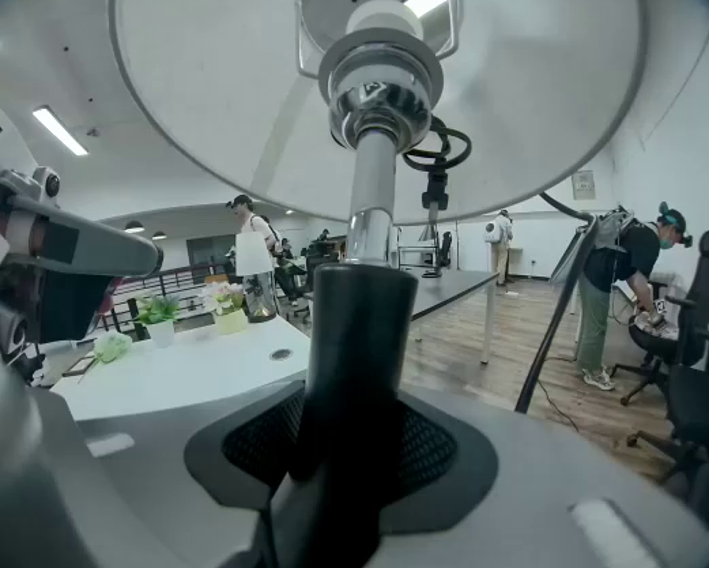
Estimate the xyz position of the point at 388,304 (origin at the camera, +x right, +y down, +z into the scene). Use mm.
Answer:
(11, 7, 67)

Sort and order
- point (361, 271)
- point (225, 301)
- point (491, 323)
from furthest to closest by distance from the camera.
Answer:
point (491, 323) > point (225, 301) > point (361, 271)

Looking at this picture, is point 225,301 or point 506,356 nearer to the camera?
point 225,301

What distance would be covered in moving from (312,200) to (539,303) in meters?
3.628

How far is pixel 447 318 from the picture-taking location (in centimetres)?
248.0

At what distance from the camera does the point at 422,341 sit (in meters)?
2.026

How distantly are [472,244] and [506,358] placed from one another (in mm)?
3550

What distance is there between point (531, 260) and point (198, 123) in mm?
5045

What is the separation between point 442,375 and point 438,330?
0.796 m

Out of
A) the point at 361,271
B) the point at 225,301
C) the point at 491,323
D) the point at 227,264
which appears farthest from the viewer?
the point at 227,264

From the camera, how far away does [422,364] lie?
164.5 centimetres

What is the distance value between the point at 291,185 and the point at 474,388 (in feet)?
5.354

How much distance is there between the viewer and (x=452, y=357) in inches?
65.39

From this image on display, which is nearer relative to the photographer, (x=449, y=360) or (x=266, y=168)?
(x=266, y=168)

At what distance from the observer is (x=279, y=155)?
130 mm

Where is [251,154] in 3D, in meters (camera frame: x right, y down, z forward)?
(-0.073, -0.092, 0.123)

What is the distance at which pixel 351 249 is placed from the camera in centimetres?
7.8

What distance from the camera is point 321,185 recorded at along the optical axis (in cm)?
14.9

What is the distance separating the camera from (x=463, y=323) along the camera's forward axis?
88.98 inches

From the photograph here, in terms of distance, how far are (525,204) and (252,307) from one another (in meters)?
4.831

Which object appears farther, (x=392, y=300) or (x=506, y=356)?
(x=506, y=356)

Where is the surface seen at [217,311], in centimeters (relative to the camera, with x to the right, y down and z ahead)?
(-48.6, 9.7, 64.2)

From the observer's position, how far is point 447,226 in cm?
461.4
